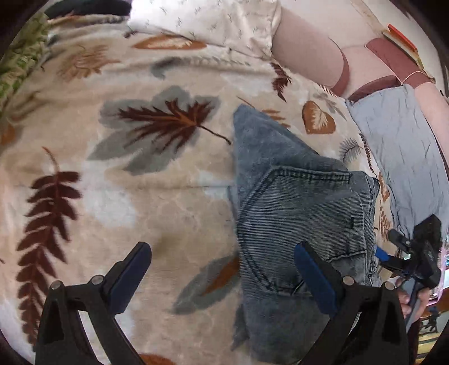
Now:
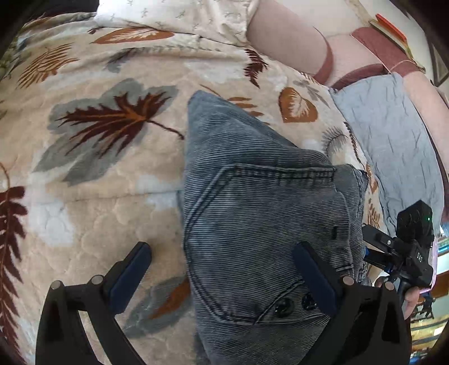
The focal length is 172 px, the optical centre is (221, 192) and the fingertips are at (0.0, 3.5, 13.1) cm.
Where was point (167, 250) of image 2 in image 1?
[220, 234]
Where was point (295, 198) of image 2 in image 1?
[321, 195]
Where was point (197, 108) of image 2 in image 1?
[246, 120]
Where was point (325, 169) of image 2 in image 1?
[343, 173]
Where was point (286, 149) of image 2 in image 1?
[315, 156]
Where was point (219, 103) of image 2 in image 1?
[261, 116]
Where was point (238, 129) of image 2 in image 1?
[281, 138]
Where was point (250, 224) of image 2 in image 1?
[290, 212]
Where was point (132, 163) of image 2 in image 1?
[190, 161]
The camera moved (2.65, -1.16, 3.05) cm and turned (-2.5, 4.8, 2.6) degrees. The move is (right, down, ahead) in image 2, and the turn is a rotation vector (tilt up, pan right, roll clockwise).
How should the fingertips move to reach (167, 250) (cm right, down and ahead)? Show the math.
In image 1: (220, 234)
Lens distortion: too large to triangulate
Depth by eye ~ 11.1 cm
Right of the camera ~ -3.8 cm
Down from the camera ~ 4.0 cm
Offset = (right, down, depth) - fingertips = (-3.8, 4.0, 11.1) - (0.0, 3.5, 13.1) = (-3.8, 0.5, -2.0) cm
If I closed now, would that point be between the fingertips? maybe
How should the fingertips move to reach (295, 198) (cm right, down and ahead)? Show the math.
In image 1: (321, 195)
Lens distortion: noticeable, but triangulation still works here
With the camera's turn undone = (321, 195) rotated by (2.5, -4.8, -2.6) degrees = (303, 183)
Parallax in y = 183 - 198 = -15 px
Pixels from centre = 183 - 192 = -9 px
Depth = (focal length * move down - pixels from centre * move ahead) / parallax = (172 * (-1.16) - (-9) * 3.05) / (-15) = (-199.52 - (-27.45)) / (-15) = -172.07 / (-15) = 11.5 cm
Right of the camera ~ 5.3 cm
Down from the camera ~ 0.4 cm
Offset = (right, down, depth) - fingertips = (5.3, 0.4, 11.5) - (0.0, 3.5, 13.1) = (5.3, -3.1, -1.6) cm
If I closed now, would that point be between the fingertips? no
